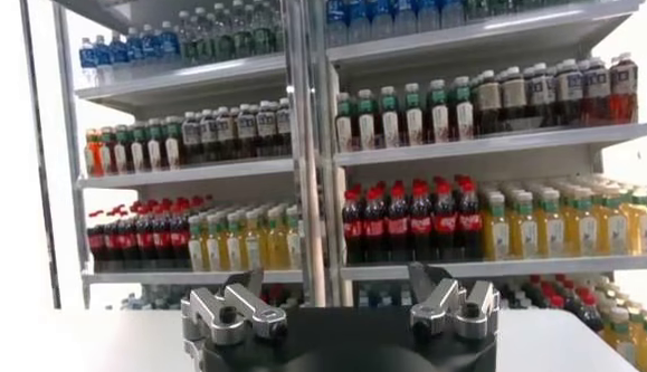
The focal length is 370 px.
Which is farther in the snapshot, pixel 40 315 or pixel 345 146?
pixel 345 146

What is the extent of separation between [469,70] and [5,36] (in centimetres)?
264.3

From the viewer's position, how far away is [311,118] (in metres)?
1.085

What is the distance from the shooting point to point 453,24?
1.144 metres

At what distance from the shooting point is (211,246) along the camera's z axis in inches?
49.56

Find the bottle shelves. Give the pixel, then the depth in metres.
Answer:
(436, 152), 1.084 metres

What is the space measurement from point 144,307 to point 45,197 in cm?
51.9

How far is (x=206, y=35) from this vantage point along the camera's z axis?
4.310ft

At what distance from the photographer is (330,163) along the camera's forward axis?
114.5 centimetres

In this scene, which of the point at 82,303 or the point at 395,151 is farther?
the point at 82,303

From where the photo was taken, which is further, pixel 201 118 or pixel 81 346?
pixel 201 118

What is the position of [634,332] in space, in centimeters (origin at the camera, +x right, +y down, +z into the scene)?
(84.8, 39.9, 98.4)

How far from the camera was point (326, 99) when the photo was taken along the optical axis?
113.3 centimetres

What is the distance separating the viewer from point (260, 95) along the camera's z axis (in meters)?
1.511

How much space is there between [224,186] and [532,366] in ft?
4.578

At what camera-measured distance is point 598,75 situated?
1.009 m

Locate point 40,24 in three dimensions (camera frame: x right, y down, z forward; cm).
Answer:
(-162.6, -93.1, 215.7)

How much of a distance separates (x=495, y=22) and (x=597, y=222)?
0.631 metres
